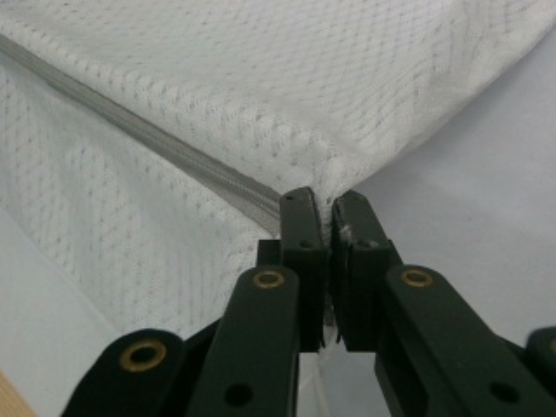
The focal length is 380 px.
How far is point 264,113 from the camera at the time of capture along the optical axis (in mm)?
123

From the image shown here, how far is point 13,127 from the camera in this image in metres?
0.194

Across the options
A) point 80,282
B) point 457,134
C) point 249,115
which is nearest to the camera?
point 249,115

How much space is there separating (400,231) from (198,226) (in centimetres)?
7.6

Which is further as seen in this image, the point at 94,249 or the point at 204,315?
the point at 94,249

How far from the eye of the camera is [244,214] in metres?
0.127

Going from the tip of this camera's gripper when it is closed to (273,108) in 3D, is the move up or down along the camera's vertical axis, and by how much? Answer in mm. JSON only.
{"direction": "up", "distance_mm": 40}

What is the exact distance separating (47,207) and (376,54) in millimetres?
170

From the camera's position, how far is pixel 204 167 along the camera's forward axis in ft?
0.454

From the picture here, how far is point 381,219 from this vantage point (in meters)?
0.148

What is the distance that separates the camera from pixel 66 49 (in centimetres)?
17.0

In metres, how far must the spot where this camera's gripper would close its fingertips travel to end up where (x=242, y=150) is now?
0.039

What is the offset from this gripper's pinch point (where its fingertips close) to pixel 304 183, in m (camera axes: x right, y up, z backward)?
(-0.007, 0.014, -0.002)

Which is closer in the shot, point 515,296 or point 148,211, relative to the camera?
point 515,296

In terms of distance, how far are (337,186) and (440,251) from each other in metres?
0.057

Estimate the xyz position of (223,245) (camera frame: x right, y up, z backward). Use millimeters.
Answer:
(-18, -13, -129)

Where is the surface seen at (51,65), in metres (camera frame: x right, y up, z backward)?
(-0.101, 0.064, -0.173)

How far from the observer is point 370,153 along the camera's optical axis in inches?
4.73

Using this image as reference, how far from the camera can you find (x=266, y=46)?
0.182 m

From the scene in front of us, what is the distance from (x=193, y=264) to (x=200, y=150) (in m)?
0.042

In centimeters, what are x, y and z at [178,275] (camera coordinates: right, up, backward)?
(-3.8, -2.5, -14.6)

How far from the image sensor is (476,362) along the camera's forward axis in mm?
49

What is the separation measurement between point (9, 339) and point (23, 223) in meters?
0.055

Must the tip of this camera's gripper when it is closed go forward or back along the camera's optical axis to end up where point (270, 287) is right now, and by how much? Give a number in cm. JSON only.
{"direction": "back", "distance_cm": 4.3}

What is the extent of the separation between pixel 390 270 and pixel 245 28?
162 millimetres

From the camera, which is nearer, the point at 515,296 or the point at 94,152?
the point at 515,296

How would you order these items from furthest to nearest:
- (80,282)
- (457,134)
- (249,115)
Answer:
(80,282)
(457,134)
(249,115)
